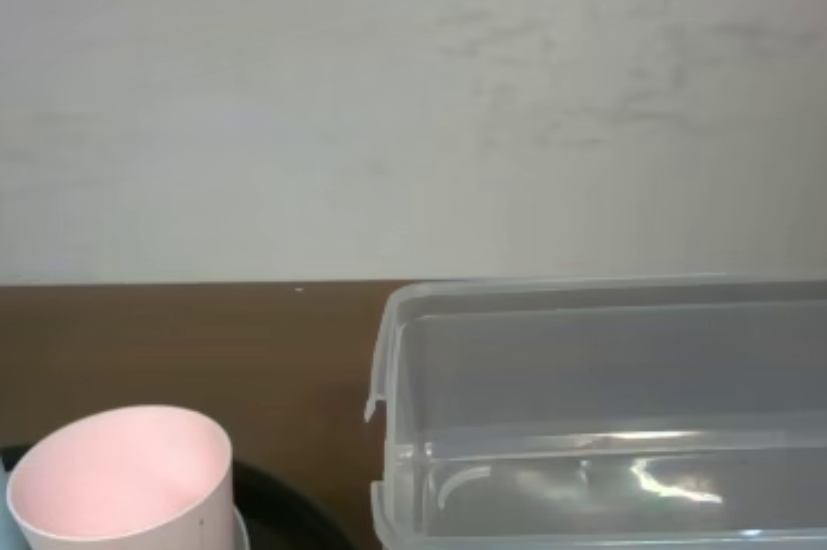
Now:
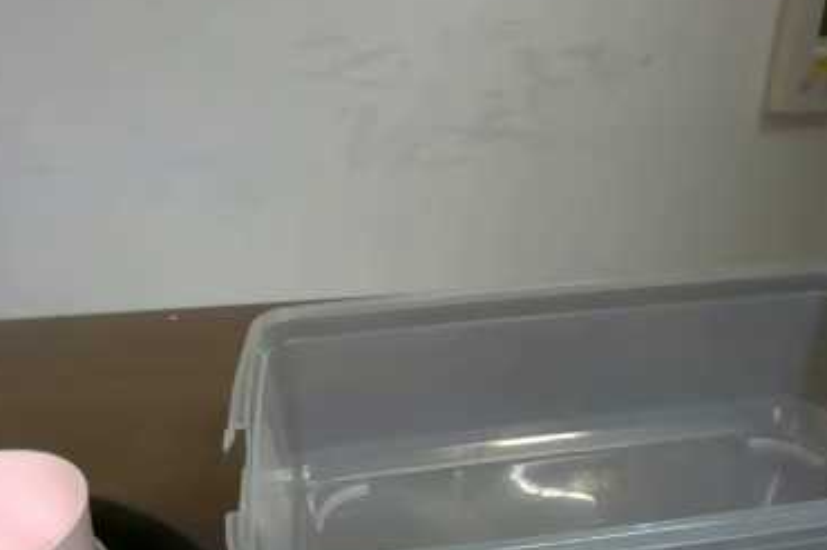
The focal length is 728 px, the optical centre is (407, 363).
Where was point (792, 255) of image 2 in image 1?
out of view
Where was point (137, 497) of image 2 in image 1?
[266, 461]
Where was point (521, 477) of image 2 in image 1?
[647, 471]
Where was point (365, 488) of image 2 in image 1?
[487, 470]
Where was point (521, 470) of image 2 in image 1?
[648, 464]
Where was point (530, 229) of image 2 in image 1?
[665, 216]
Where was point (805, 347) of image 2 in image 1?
out of view
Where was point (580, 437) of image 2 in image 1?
[712, 435]
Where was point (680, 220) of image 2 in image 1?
out of view
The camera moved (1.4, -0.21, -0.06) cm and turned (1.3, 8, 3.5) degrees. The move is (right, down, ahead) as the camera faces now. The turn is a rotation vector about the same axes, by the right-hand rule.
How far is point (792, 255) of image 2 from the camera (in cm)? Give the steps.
In image 1: out of view, so can't triangulate
Estimated depth ≈ 65.5 cm
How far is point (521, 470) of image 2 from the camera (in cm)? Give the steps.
In image 1: (648, 464)
Lens distortion: small
Corrected for the turn = (648, 464) rotated by (-1.3, -8, -3.5) degrees = (546, 466)
Disparity in x = 546 - 521 = 25 px
Pixels from centre = 546 - 407 = 139 px
Depth = (focal length × move right - pixels from centre × move ahead) / disparity = (728 × 1.4 - 139 × (-0.06)) / 25 = (1019.2 - (-8.34)) / 25 = 1027.54 / 25 = 41.1 cm
